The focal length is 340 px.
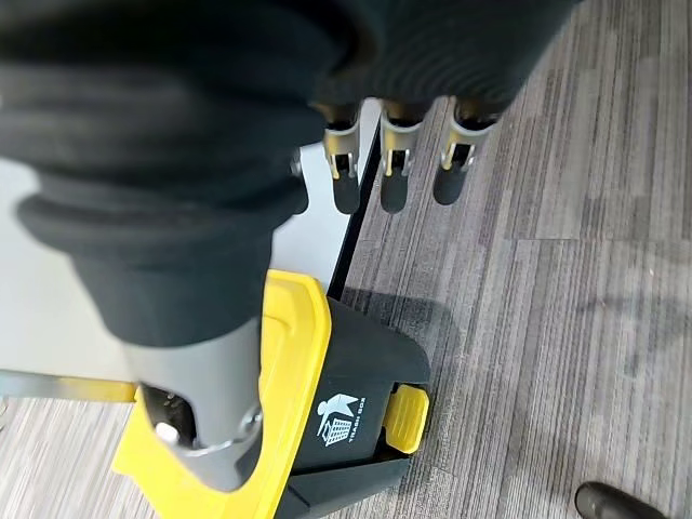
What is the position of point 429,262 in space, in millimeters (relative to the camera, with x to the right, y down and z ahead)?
(226, -29, 764)

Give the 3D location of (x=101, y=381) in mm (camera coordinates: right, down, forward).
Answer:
(-337, 157, 499)

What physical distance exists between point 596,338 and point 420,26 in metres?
0.67

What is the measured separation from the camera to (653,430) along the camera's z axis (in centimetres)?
47.9

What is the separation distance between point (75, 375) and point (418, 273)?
652mm

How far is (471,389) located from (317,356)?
403 mm

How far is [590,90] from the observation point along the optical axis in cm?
68.6

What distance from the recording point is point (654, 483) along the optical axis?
0.46m

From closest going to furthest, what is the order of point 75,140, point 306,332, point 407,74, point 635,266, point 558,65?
point 75,140 < point 407,74 < point 306,332 < point 635,266 < point 558,65

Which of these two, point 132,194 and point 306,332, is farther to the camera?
point 306,332

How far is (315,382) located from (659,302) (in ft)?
1.83

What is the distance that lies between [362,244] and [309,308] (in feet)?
1.75

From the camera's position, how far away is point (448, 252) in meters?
0.75

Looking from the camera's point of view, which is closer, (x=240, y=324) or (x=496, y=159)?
(x=240, y=324)

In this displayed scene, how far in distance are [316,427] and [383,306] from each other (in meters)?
0.43

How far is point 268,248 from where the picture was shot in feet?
0.22

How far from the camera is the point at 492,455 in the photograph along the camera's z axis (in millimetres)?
579

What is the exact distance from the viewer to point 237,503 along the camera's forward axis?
1.154 feet

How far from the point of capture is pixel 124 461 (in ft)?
1.60

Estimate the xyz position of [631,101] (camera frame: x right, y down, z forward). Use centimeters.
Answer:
(57.3, -32.9, 63.4)

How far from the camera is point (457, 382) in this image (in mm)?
648

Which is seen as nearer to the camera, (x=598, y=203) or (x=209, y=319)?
(x=209, y=319)

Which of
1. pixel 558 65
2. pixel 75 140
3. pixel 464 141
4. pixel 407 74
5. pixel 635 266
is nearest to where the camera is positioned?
pixel 75 140
